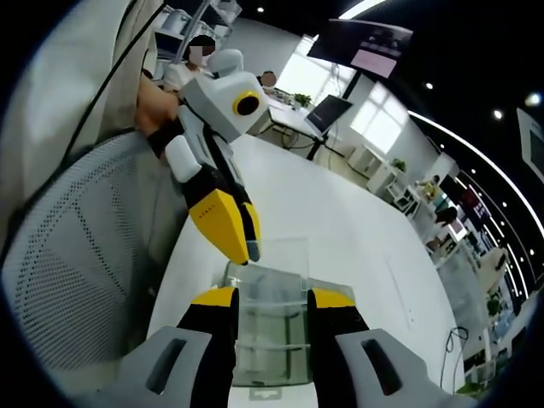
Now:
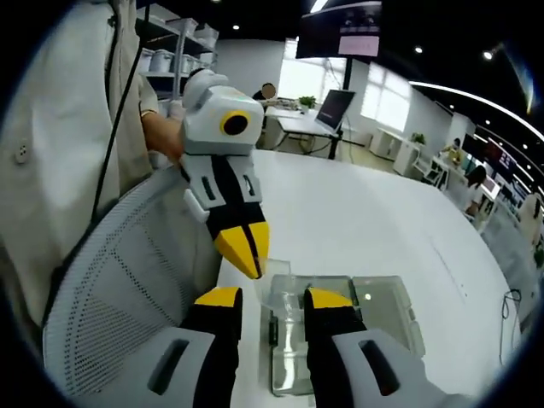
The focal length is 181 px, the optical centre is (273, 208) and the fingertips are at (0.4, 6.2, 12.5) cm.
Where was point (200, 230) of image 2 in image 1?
[161, 199]
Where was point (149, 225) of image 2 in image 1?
[116, 181]
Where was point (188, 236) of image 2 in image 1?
[149, 202]
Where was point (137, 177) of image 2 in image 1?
[120, 128]
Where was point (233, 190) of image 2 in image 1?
[223, 166]
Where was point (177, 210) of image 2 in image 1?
[146, 173]
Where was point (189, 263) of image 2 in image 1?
[146, 230]
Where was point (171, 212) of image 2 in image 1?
[140, 173]
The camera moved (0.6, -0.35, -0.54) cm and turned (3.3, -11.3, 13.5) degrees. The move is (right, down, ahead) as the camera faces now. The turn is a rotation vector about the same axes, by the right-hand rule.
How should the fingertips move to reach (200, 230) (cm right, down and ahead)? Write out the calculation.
Match in image 1: (161, 199)
Lens distortion: too large to triangulate
Estimated depth ~ 29.1 cm
Right of the camera ~ -12.6 cm
Down from the camera ~ 3.8 cm
Offset = (right, down, depth) - fingertips = (-12.6, 3.8, 29.1) - (0.4, 6.2, 12.5) = (-13.0, -2.4, 16.6) cm
Would the fingertips close on that exact spot? no
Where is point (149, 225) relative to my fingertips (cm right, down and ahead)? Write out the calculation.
Match in image 1: (116, 181)
Lens distortion: too large to triangulate
Estimated depth ~ 19.7 cm
Right of the camera ~ -16.5 cm
Down from the camera ~ 2.3 cm
Offset = (right, down, depth) - fingertips = (-16.5, 2.3, 19.7) - (0.4, 6.2, 12.5) = (-16.9, -3.9, 7.2) cm
Would the fingertips close on that exact spot? no
